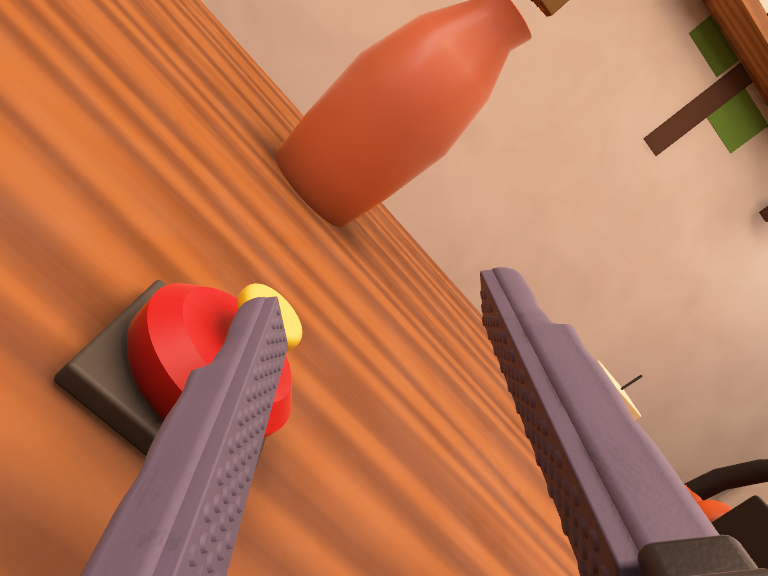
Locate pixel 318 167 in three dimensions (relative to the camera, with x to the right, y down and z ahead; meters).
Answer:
(-0.057, -0.106, 0.508)

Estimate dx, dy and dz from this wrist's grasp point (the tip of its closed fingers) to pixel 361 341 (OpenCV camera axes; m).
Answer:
(-0.015, 0.032, 0.243)

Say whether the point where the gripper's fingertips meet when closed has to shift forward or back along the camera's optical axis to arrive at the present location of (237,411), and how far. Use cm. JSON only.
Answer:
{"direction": "back", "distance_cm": 5.3}

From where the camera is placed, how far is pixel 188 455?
4.00 inches

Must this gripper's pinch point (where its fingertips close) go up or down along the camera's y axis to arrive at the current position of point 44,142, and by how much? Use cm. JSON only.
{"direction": "up", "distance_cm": 7.1}

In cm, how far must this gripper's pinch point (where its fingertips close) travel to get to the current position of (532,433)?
6.6

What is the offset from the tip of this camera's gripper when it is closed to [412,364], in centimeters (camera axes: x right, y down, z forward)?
(2.4, 5.6, 30.0)

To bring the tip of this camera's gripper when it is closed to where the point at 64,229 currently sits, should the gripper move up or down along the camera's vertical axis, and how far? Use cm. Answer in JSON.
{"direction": "up", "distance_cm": 3.0}

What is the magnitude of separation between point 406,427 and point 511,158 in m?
2.03

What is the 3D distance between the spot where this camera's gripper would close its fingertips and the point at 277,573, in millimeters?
107

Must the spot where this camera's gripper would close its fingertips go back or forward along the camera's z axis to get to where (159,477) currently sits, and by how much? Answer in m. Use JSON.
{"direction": "back", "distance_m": 0.071}

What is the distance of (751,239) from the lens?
7.734 ft

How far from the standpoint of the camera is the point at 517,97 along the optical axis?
217.1 centimetres

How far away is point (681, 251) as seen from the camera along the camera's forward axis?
7.814 ft

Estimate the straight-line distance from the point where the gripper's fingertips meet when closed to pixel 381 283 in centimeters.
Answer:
38.2

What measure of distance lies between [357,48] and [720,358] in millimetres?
2030

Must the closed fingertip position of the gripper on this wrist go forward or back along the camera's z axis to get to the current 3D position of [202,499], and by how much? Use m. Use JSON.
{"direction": "back", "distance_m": 0.076}

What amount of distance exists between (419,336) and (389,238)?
204 millimetres

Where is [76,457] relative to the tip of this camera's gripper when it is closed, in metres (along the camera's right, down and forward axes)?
(-0.089, 0.044, 0.001)

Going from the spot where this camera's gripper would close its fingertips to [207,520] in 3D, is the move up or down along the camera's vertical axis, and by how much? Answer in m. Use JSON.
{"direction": "down", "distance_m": 0.031}
